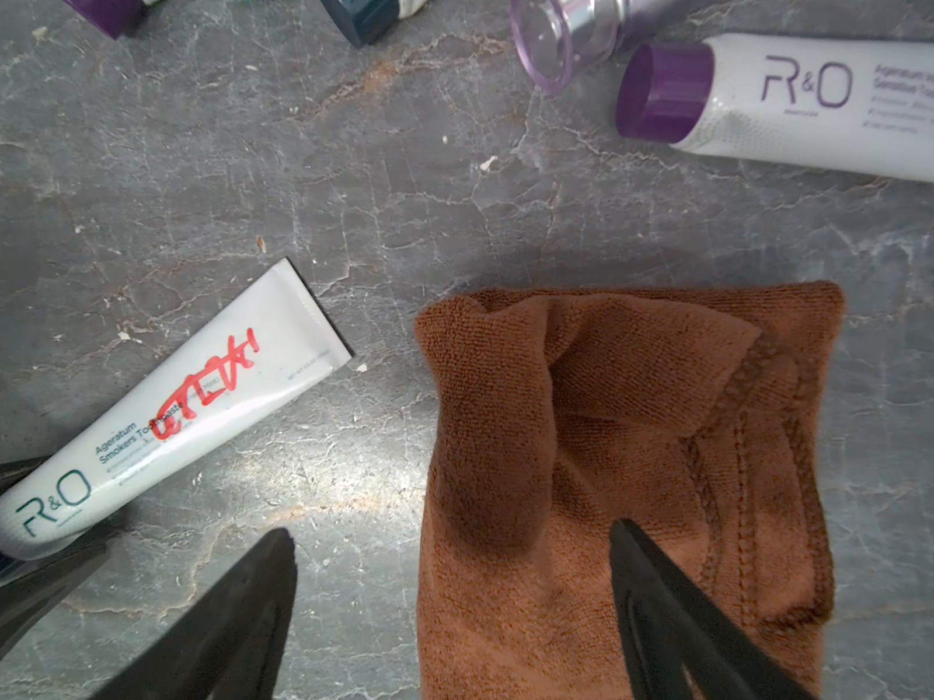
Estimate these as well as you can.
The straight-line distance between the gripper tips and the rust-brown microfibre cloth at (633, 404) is 7.1cm.
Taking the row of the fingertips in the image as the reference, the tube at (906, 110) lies above it.
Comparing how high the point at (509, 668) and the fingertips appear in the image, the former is lower.
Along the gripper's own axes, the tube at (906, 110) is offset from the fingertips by 14.8cm to the right, 9.4cm up and 8.4cm forward.
